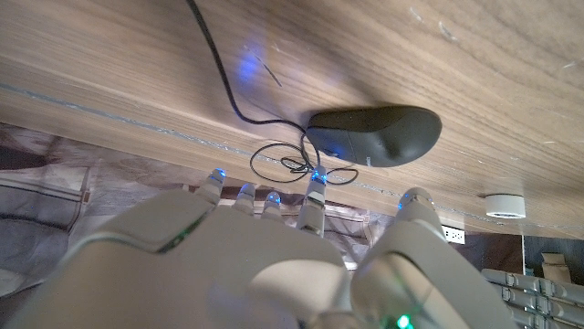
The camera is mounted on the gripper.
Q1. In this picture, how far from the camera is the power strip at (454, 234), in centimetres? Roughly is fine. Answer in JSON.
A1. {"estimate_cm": 74}

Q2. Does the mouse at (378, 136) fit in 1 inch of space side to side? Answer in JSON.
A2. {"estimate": false}

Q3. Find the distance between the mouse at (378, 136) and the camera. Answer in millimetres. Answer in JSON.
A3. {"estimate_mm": 154}

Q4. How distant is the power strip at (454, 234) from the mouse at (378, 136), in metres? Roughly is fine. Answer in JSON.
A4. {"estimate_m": 0.82}

